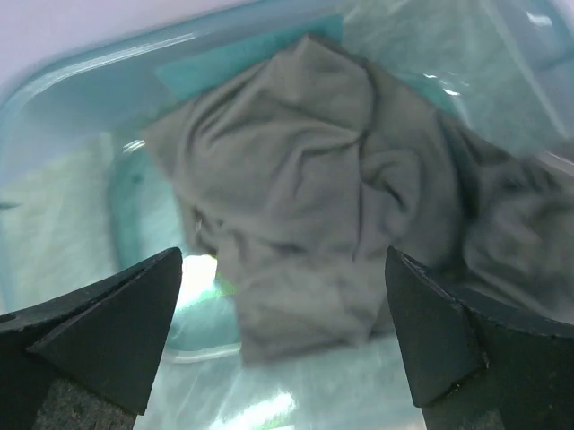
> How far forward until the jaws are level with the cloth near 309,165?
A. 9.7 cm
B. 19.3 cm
A
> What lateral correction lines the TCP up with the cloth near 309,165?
right: 1.5 cm
